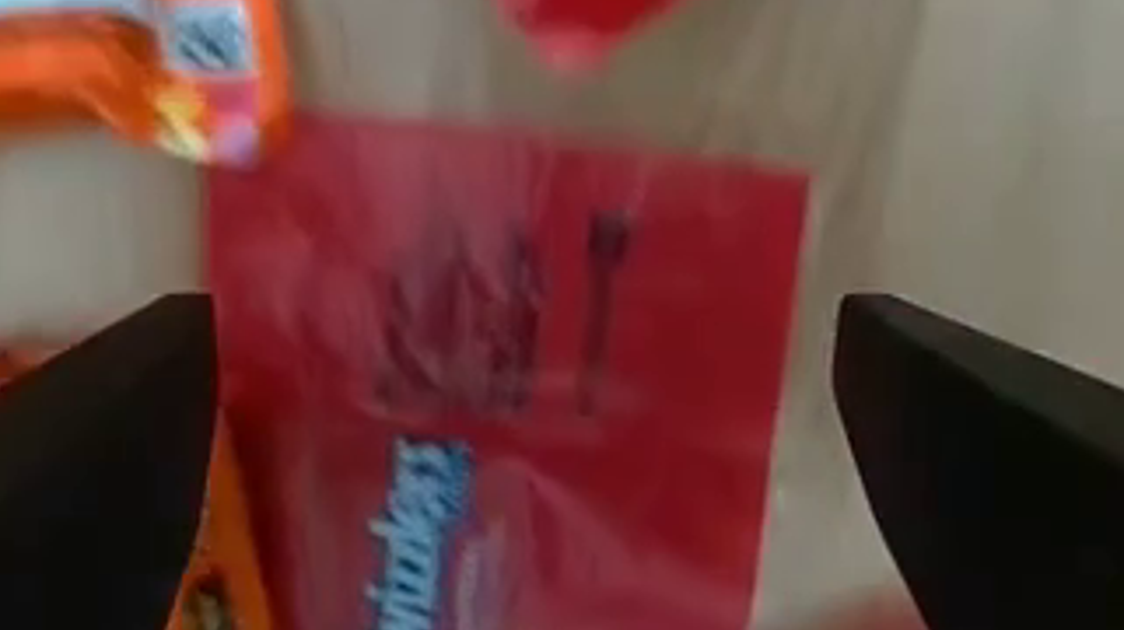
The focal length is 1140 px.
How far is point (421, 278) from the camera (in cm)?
11.3
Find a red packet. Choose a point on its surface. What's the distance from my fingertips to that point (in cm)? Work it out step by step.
Where the fingertips would meet: at (549, 351), depth ≈ 11.0 cm
Red packet: at (509, 295), depth ≈ 11.3 cm
Ahead = object depth − fingertip depth = 11.3 − 11.0 = 0.3 cm
Right of the fingertips ≈ -0.4 cm
Down from the fingertips ≈ -0.5 cm
Total distance = √(ahead² + right² + down²) = √(0.3² + (-0.4)² + (-0.5)²) = 0.7 cm
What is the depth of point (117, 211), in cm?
12.3
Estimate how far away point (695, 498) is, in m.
0.117
